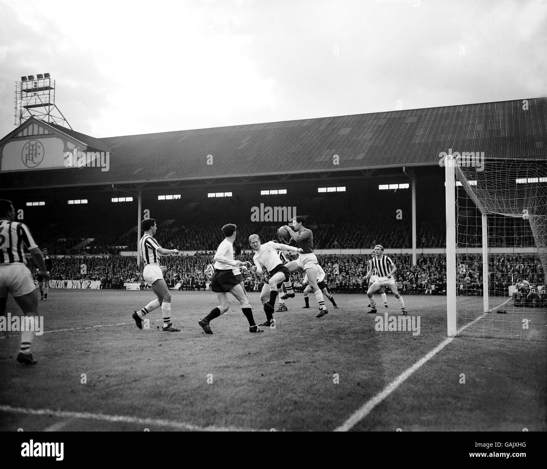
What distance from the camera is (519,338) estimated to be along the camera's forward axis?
841cm

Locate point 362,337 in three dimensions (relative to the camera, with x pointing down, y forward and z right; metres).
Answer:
(1.92, 8.27, 1.66)

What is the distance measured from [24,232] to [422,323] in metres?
8.49

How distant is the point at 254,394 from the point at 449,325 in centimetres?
536

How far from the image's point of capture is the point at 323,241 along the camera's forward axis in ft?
102

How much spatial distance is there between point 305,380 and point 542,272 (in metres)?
17.1

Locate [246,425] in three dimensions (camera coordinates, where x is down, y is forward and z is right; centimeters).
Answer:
(170, 392, -24)

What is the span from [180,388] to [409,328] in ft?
20.3

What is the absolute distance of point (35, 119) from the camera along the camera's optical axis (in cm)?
3425

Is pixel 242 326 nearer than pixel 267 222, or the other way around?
pixel 242 326

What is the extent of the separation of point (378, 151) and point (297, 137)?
298 inches

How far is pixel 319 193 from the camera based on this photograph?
1318 inches

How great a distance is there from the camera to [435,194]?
101 feet

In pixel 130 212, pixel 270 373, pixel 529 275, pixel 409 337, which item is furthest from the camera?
pixel 130 212

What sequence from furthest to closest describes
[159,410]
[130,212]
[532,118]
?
[130,212]
[532,118]
[159,410]

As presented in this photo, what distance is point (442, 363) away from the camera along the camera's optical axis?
6160mm

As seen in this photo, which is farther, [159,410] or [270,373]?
[270,373]

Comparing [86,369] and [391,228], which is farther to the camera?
[391,228]

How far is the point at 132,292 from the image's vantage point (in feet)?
83.6

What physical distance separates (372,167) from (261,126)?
14.5 metres

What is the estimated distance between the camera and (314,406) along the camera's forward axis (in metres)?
4.34

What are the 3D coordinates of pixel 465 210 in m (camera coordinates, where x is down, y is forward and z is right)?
(-1.58, 28.86, 12.52)

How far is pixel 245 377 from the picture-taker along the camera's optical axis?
5.34m
